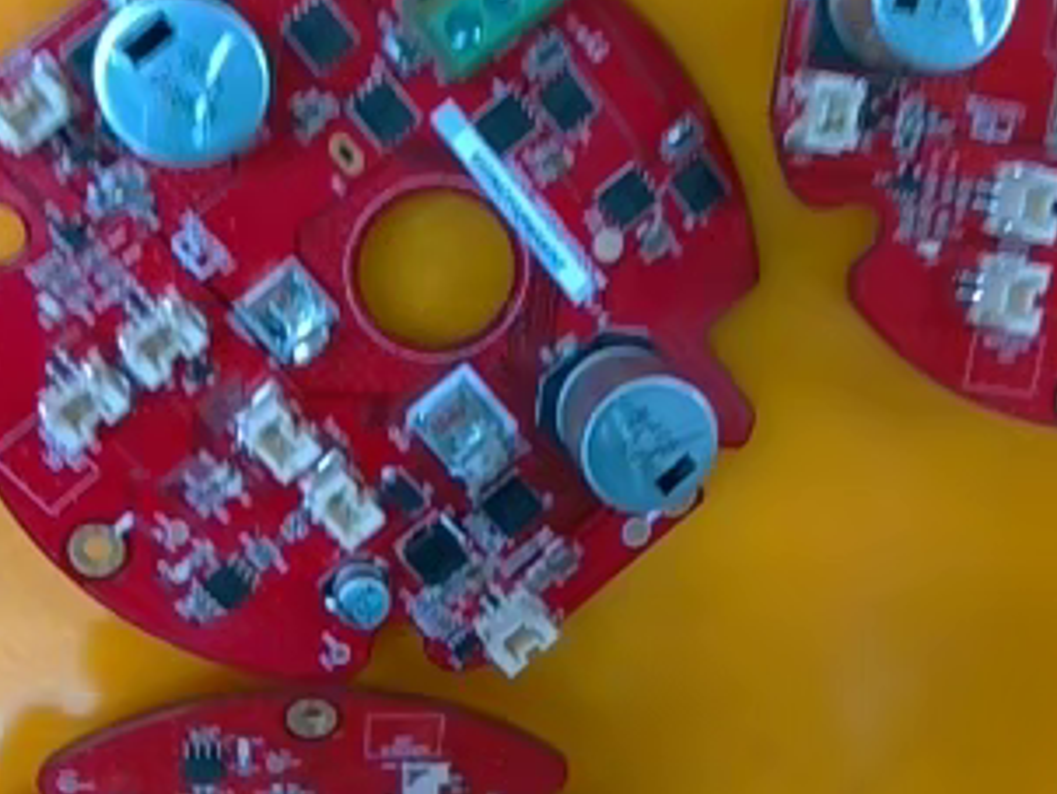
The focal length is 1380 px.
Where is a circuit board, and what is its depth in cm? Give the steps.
Position in the image: (183, 369)
Endpoints: (56, 559), (635, 16)
Span in the image = √((635 - 56)² + (559 - 16)²) = 794 px
True span ≈ 9.0 cm
Distance = focal length × true span / span in the image = 1380 × 9.0 / 794 = 15.6 cm
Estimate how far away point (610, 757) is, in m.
0.20
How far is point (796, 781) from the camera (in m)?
0.20
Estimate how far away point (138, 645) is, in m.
0.18
